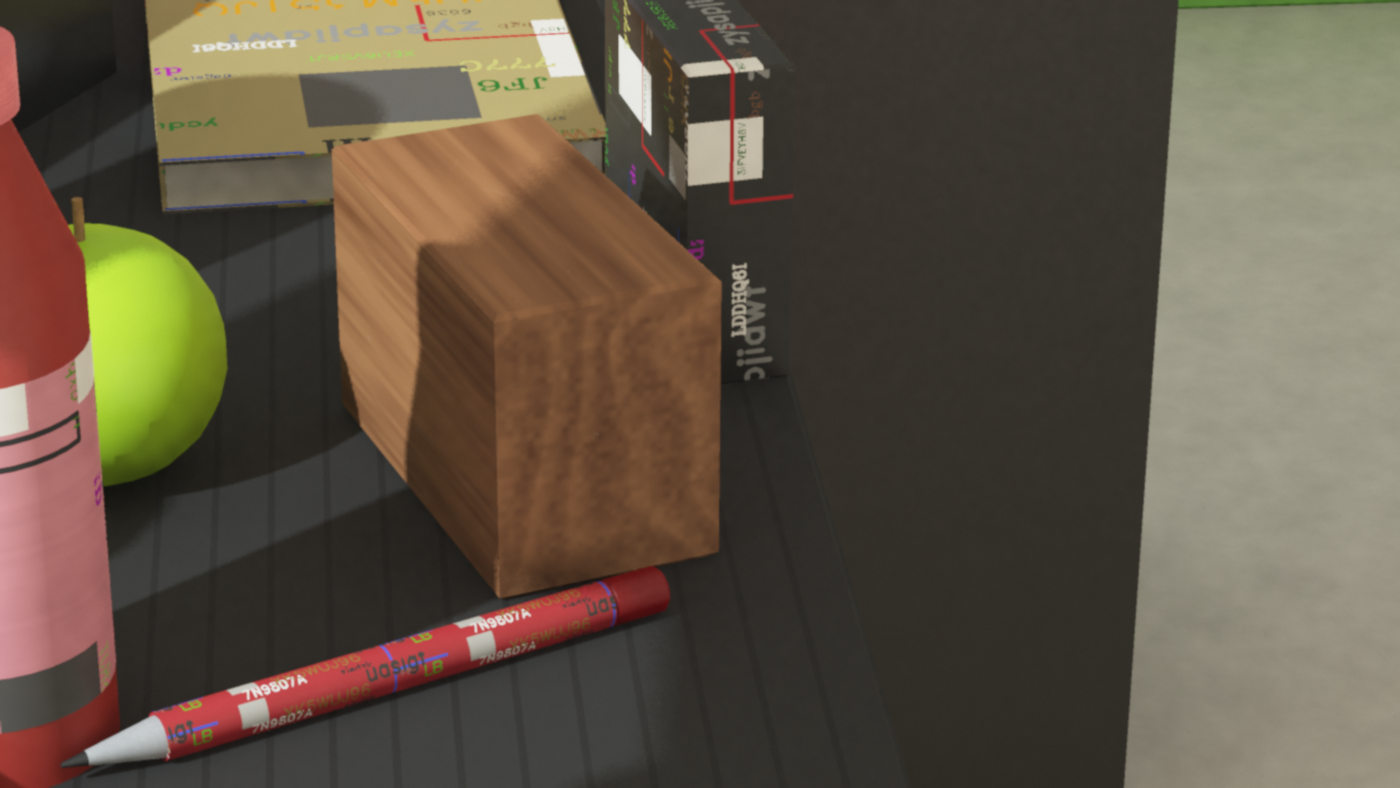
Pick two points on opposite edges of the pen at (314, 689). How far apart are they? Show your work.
Real size ~ 14.1 cm
Edge pixels: (61, 765), (667, 584)
Size in the image = sqrt((667 - 61)**2 + (765 - 584)**2) = 632 px
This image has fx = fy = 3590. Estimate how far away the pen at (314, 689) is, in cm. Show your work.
Distance = focal length * real size / size in the image = 3590 * 14.1 / 632 = 80.1 cm
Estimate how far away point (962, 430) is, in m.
2.267
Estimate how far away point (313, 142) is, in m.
0.998
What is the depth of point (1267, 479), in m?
2.843
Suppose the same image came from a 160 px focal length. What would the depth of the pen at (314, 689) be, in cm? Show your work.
Distance = focal length * real size / size in the image = 160 * 14.1 / 632 = 3.6 cm
